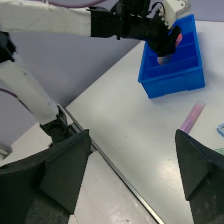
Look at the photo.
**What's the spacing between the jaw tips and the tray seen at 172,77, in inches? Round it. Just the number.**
17

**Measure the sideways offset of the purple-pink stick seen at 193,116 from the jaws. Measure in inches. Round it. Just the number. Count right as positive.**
6

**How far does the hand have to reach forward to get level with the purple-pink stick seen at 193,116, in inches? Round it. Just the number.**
9

